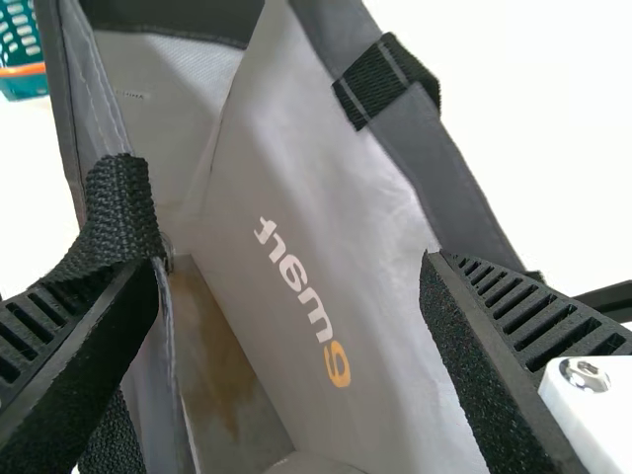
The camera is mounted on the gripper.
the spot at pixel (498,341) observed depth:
76mm
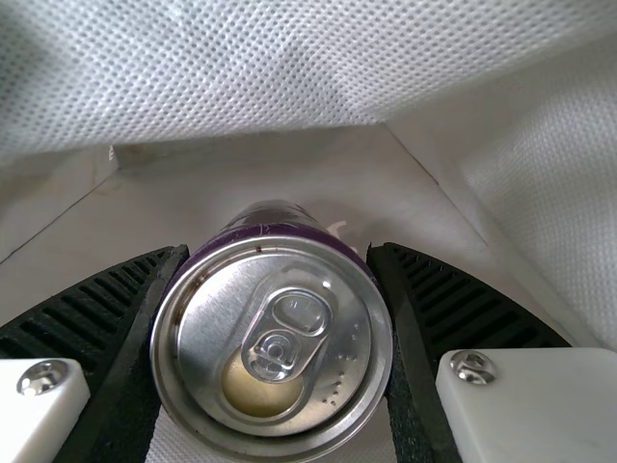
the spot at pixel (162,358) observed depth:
85mm
